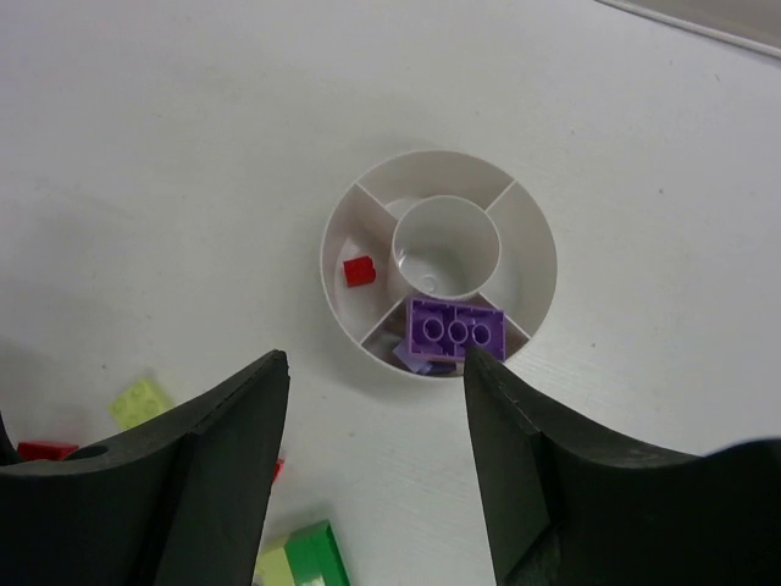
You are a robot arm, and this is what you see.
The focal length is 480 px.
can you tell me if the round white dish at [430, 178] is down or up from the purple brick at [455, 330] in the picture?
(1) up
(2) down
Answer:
1
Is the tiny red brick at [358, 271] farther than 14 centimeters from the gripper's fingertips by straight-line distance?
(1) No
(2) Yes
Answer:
2
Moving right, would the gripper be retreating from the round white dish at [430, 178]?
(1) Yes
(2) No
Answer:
2
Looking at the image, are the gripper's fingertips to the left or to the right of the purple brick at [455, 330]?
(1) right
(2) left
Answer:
2
